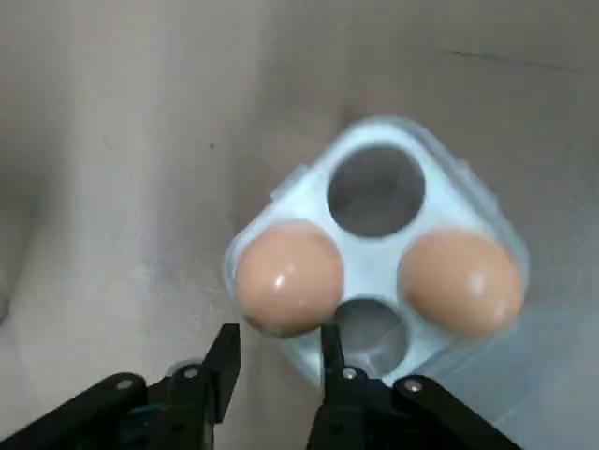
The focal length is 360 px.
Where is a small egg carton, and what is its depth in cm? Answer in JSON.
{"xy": [386, 187], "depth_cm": 17.5}
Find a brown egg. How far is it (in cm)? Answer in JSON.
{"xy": [460, 280], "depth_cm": 12.5}
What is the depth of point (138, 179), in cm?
17.9
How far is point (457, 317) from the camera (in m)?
0.125
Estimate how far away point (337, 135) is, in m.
0.172
